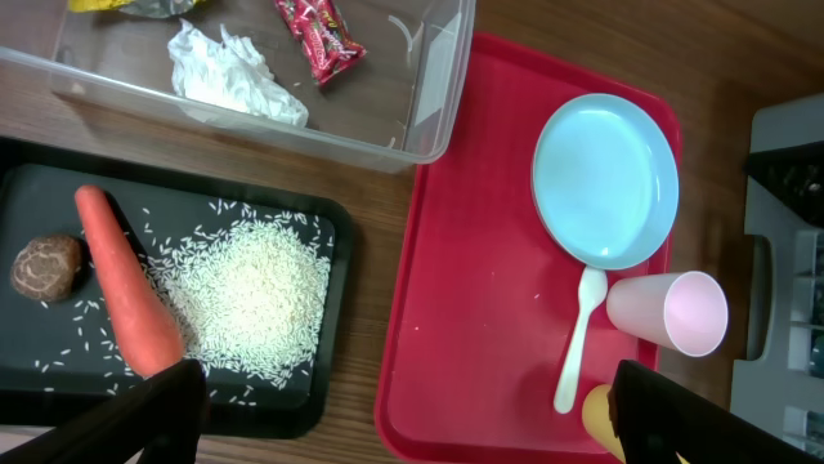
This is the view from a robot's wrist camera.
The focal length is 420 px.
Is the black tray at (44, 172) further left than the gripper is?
yep

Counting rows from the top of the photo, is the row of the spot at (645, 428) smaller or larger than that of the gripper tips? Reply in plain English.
The row number is larger for the spot at (645, 428).

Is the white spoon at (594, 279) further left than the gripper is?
nope

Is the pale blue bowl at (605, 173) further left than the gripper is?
nope

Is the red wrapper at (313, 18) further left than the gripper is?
yep

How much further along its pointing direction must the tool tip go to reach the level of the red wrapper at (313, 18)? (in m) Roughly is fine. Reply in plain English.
The forward offset of the red wrapper at (313, 18) from the gripper's fingertips along the gripper's axis is 0.32 meters.

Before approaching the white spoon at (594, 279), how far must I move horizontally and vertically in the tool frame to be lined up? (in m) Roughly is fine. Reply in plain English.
In gripper coordinates, pointing the fingers straight at the white spoon at (594, 279) calls for a shift of 0.19 meters to the right and 0.16 meters down.

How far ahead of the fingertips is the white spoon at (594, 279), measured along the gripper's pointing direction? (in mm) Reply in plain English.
Depth-wise, along the approach, the white spoon at (594, 279) lies in front of the fingers by 299 millimeters.

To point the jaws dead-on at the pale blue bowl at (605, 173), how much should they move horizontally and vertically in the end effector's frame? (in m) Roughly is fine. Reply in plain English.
To line the gripper up with the pale blue bowl at (605, 173) in its own frame, it should move 0.21 meters to the right and 0.07 meters down.

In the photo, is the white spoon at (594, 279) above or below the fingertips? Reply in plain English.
The white spoon at (594, 279) appears above the fingertips in the photo.

